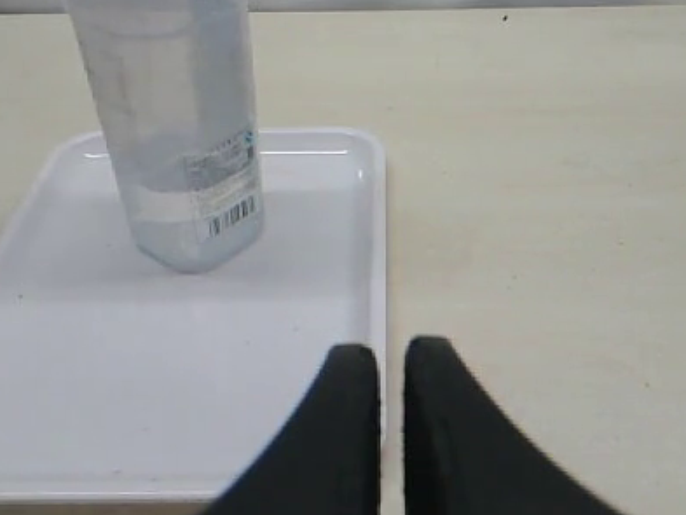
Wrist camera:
The estimated depth of the spot at x=423, y=194 from the camera is 49 centimeters.
The estimated depth of the spot at x=65, y=283 from the camera is 44 centimeters.
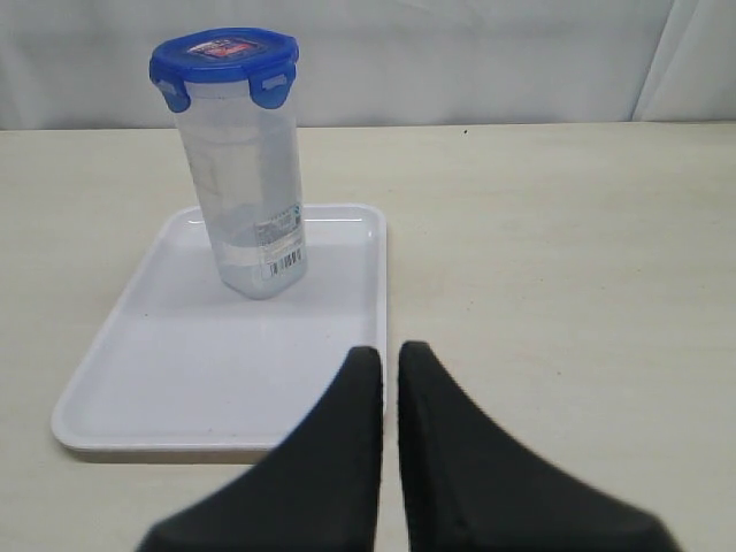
The estimated depth of the spot at x=713, y=397 from the camera is 35 centimeters.
The estimated depth of the spot at x=30, y=131 from the camera is 71 centimeters.
